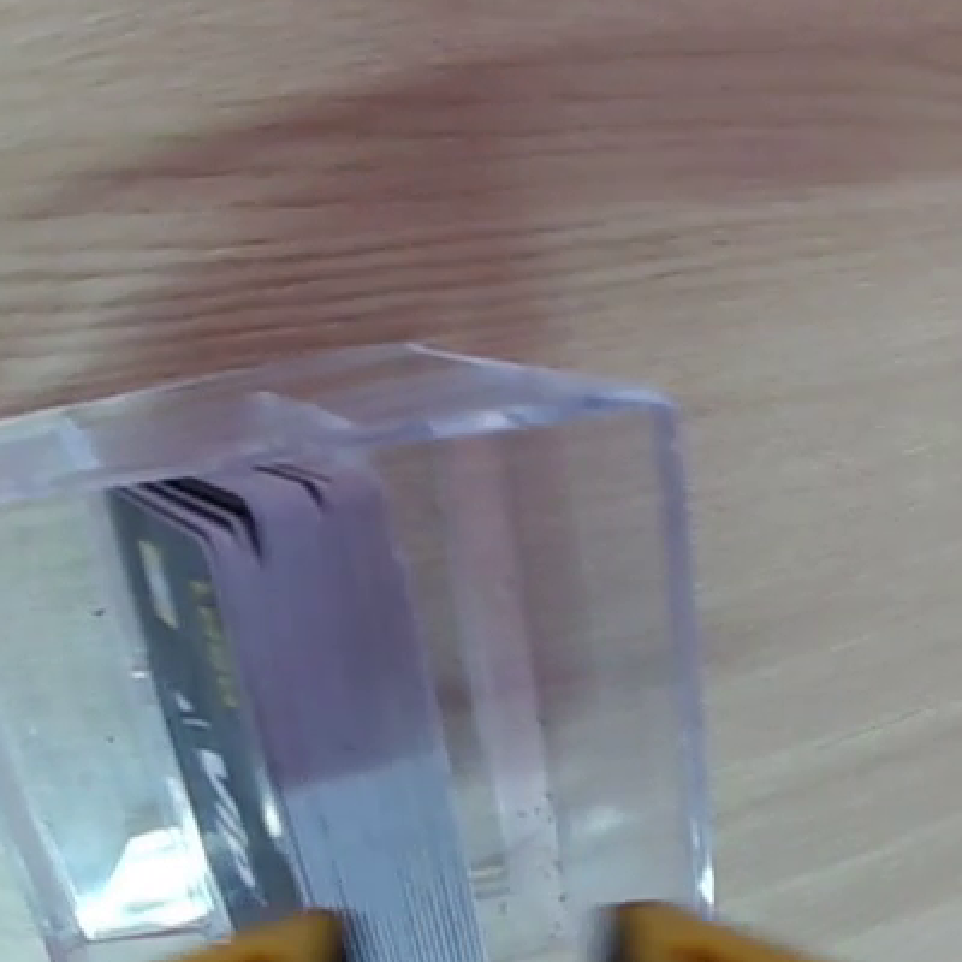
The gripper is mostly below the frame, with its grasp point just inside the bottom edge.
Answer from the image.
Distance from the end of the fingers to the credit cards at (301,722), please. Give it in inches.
approximately 1.3in
